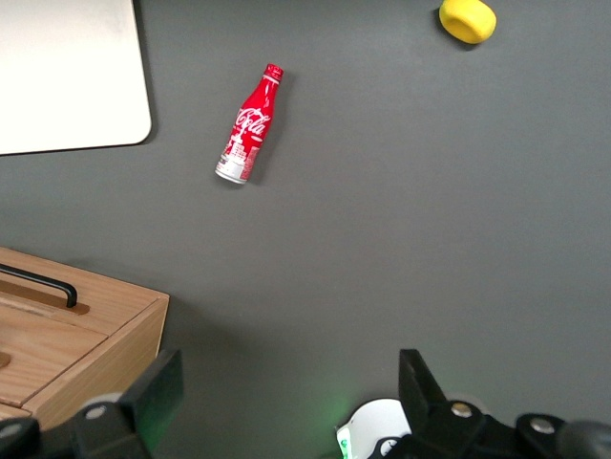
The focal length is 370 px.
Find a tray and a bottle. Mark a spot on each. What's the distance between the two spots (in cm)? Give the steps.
Tray: at (72, 71), depth ~ 59.7 cm
Bottle: at (249, 126), depth ~ 55.6 cm
Difference in the image plane ~ 31.6 cm
Depth difference = 59.7 - 55.6 = 4.1 cm
Total distance = sqrt(difference in the image plane**2 + depth difference**2) = sqrt(31.6**2 + 4.1**2) = 31.9 cm
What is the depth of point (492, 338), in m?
0.669
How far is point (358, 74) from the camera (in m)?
0.588
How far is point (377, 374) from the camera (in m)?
0.688
